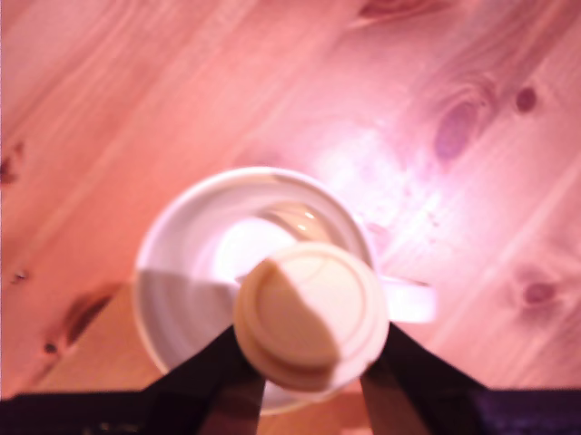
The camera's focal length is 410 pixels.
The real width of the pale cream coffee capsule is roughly 3.2 centimetres.
